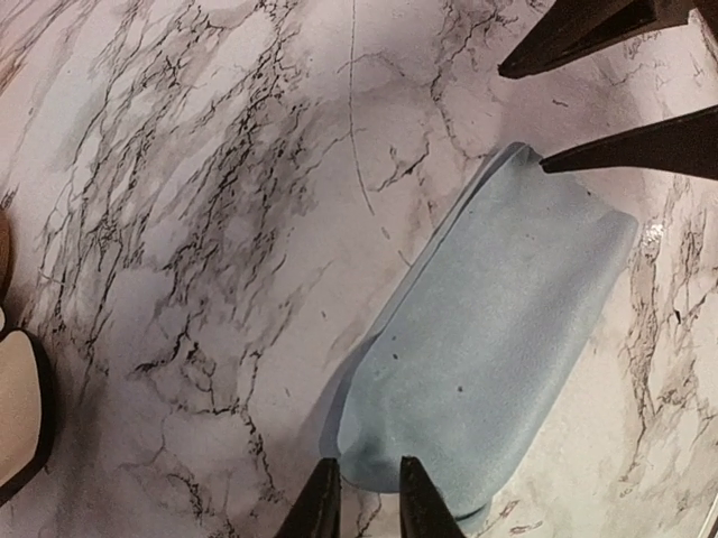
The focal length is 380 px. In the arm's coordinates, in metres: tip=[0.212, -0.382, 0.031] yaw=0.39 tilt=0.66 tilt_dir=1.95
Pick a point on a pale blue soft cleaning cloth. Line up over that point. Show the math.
Pale blue soft cleaning cloth: at (477, 341)
Going straight down, the gripper lands at: (369, 459)
Gap right in the image ≈ 0.036 m
Gap up in the image ≈ 0.037 m
Image right, in the arm's axes = (cos(yaw), sin(yaw)) = (cos(0.39), sin(0.39)) = (0.925, 0.380)
Image up, in the arm's axes = (-sin(yaw), cos(yaw)) = (-0.380, 0.925)
Move = gap right * image right + gap up * image up = 0.036 * (0.925, 0.380) + 0.037 * (-0.380, 0.925) = (0.019, 0.048) m
New position = tip + move = (0.212, -0.382) + (0.019, 0.048) = (0.231, -0.334) m
Length of the move = sqrt(0.019^2 + 0.048^2) = 0.052 m
Lined up before moving (within 0.02 m)? 0.052 >= 0.02, so no
